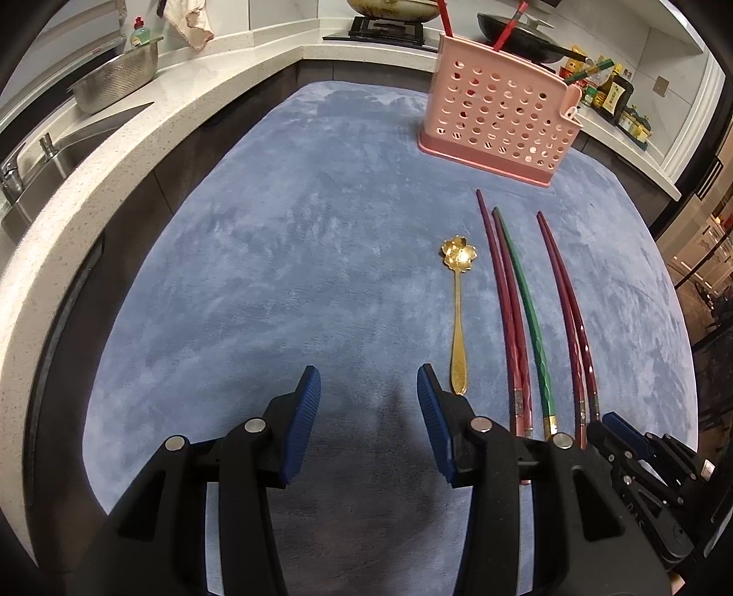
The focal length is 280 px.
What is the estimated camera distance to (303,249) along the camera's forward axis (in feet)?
0.68

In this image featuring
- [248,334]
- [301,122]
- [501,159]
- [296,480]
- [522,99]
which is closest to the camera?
[296,480]

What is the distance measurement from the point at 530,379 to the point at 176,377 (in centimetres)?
24.4

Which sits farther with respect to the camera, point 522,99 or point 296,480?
point 522,99

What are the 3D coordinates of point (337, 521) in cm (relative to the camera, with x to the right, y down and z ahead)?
(-1.6, 12.5, 12.0)

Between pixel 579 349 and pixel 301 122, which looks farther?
pixel 301 122

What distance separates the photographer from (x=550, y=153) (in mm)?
255

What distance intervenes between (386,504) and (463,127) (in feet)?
1.12

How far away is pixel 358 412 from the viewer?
0.505 ft

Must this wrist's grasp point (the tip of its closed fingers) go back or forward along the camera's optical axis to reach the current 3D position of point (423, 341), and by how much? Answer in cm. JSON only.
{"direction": "forward", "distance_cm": 4.9}

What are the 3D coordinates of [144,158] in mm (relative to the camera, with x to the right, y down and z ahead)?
(-235, -147, 200)

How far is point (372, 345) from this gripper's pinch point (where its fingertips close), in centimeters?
4.5

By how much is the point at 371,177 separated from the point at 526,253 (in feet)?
0.54

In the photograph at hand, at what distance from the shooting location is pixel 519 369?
0.17 meters

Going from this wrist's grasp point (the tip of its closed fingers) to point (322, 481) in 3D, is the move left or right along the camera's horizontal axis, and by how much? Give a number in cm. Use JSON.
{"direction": "left", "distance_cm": 2.5}

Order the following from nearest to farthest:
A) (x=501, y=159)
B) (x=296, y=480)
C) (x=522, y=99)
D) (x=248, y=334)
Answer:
(x=296, y=480)
(x=248, y=334)
(x=522, y=99)
(x=501, y=159)

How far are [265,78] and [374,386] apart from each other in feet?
1.78

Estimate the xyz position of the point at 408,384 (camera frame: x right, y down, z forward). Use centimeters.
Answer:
(2.5, 5.3, 16.4)

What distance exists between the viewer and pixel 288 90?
0.51 metres

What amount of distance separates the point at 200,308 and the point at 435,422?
0.562ft

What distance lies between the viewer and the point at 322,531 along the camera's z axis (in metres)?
0.12

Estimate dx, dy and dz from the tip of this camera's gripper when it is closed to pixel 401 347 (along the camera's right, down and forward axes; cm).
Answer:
(2.2, -0.3, 4.6)

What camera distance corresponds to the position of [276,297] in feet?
0.61

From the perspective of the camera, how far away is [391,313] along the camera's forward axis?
0.19 m

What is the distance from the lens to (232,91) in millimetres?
308

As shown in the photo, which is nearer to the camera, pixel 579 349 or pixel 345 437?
pixel 345 437

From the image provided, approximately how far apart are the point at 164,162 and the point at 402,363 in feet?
1.13
